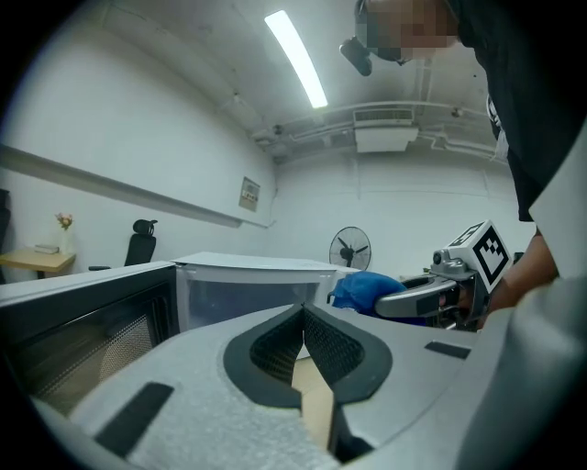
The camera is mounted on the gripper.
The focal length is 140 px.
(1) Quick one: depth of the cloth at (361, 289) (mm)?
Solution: About 145 mm
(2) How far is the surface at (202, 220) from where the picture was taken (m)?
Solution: About 1.702 m
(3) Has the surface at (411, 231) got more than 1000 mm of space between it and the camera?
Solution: Yes
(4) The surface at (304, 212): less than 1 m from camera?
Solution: No
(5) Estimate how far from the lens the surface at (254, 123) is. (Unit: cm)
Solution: About 197.6 cm
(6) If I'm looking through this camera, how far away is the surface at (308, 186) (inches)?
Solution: About 106.5 in
